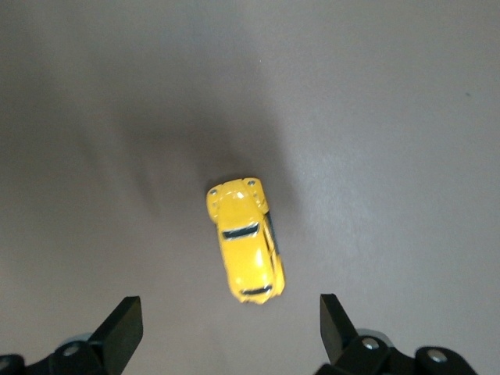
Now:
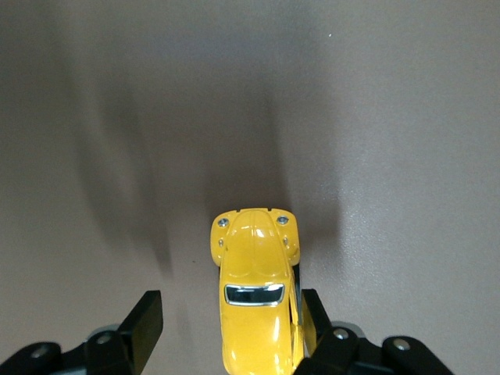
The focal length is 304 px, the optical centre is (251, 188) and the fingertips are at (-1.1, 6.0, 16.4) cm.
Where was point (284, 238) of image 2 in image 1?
[254, 194]
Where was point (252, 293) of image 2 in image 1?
[239, 232]
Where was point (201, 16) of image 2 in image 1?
[176, 62]
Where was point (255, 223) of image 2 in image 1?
[234, 188]
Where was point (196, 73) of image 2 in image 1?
[179, 99]
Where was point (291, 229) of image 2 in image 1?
[257, 187]
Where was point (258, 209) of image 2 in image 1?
[236, 180]
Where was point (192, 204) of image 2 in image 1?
[191, 186]
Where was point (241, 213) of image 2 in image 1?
[225, 184]
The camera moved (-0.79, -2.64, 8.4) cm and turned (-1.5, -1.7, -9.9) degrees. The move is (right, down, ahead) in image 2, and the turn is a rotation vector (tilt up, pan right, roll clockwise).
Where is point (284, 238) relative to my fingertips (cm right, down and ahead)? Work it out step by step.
Same point in image 1: (254, 194)
Lens distortion: small
Without the rotation = (254, 194) rotated by (1.5, 1.7, 9.9) degrees = (263, 187)
Disparity in y = 187 − 238 = -51 px
Pixels from centre = 187 − 188 = -1 px
Depth = (focal length × move down − pixels from centre × move ahead) ÷ disparity = (304 × (-2.64) − (-1) × 8.4) ÷ (-51) = (-802.56 − (-8.4)) ÷ (-51) = -794.16 ÷ (-51) = 15.6 cm
Right of the camera = (x − centre x) × depth ÷ focal length = (284 − 251) × 15.6 ÷ 304 = 1.7 cm
Down from the camera = (y − centre y) × depth ÷ focal length = (238 − 188) × 15.6 ÷ 304 = 2.6 cm
From the fingertips = (right, down, depth) − fingertips = (1.7, 2.6, 15.6) − (-1.1, 6.0, 16.4) = (2.8, -3.4, -0.8) cm
Between the fingers? no
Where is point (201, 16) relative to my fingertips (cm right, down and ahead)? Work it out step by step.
Same point in image 1: (176, 62)
Lens distortion: small
Without the rotation = (176, 62) rotated by (1.5, 1.7, 9.9) degrees = (208, 43)
Disparity in y = 43 − 16 = 27 px
Pixels from centre = 43 − 188 = -145 px
Depth = (focal length × move down − pixels from centre × move ahead) ÷ disparity = (304 × (-2.64) − (-145) × 8.4) ÷ 27 = (-802.56 − (-1218)) ÷ 27 = 415.44 ÷ 27 = 15.4 cm
Right of the camera = (x − centre x) × depth ÷ focal length = (201 − 251) × 15.4 ÷ 304 = -2.5 cm
Down from the camera = (y − centre y) × depth ÷ focal length = (16 − 188) × 15.4 ÷ 304 = -8.7 cm
From the fingertips = (right, down, depth) − fingertips = (-2.5, -8.7, 15.4) − (-1.1, 6.0, 16.4) = (-1.4, -14.7, -1.0) cm
Between the fingers? no
